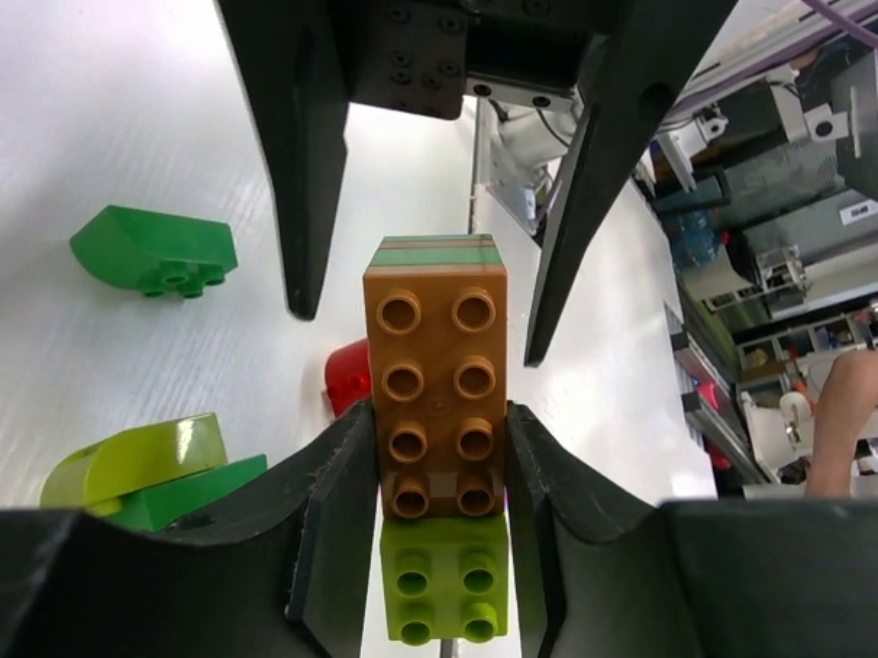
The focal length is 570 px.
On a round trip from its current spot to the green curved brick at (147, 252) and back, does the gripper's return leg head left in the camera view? No
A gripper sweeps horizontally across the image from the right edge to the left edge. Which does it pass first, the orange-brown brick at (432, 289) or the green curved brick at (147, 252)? The orange-brown brick
